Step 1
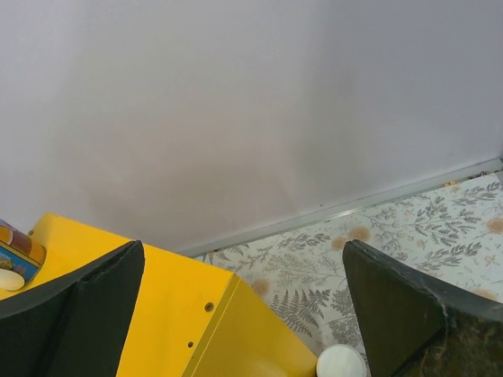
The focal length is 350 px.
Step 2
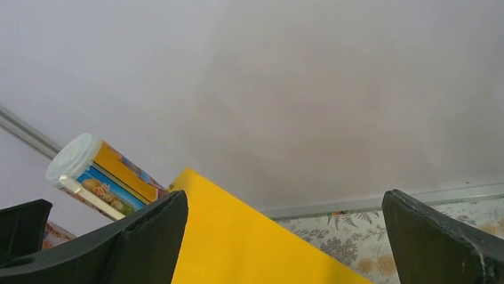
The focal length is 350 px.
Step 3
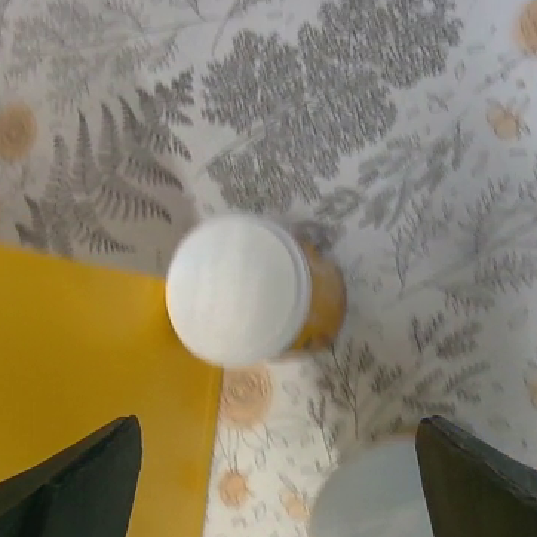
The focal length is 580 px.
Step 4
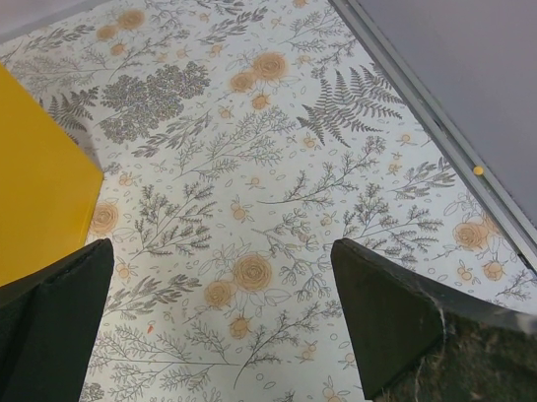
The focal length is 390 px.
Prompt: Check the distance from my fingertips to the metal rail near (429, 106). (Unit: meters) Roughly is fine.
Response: Close to 0.42 meters.

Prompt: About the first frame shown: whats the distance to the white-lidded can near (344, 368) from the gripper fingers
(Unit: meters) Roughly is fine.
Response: It measures 0.40 meters.

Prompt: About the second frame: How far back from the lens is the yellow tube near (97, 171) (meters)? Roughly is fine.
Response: About 0.35 meters.

